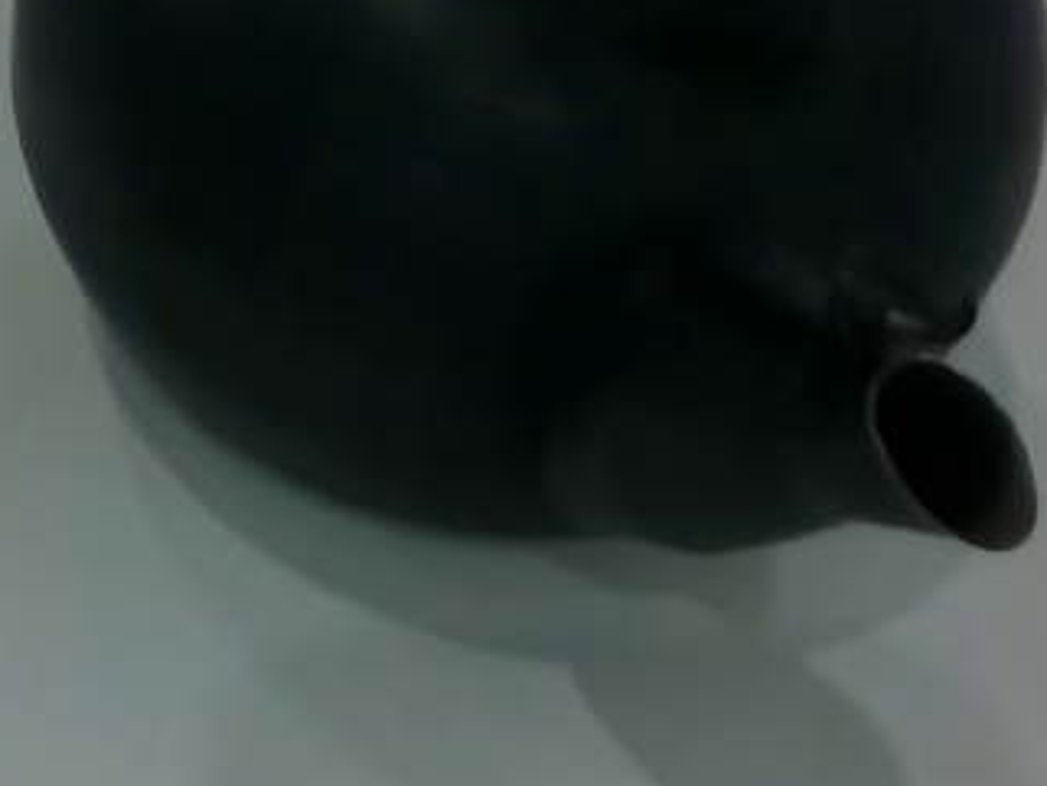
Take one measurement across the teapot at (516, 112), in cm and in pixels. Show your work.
Actual span ≈ 12.2 cm
Edges: (17, 112), (1045, 112)
Apparent span = 1045 − 17 = 1028 px
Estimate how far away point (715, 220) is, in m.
0.20
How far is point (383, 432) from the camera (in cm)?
22.4
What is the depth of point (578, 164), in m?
0.20
